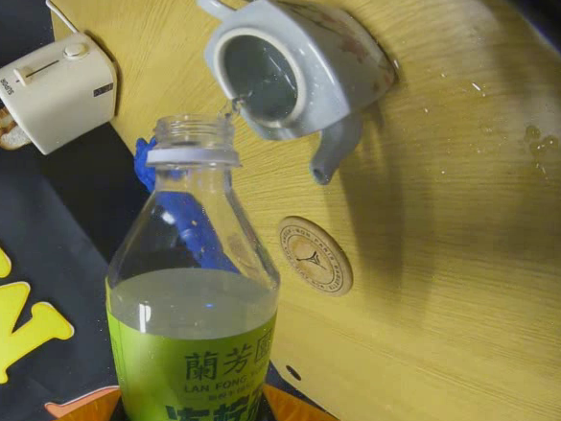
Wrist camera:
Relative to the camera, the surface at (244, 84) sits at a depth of 145 mm.
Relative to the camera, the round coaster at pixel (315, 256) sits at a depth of 346 mm.
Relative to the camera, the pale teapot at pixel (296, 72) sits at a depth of 115 mm.
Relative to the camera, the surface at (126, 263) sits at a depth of 83 mm.
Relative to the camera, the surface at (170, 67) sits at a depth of 297 mm.
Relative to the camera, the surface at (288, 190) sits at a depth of 312 mm.
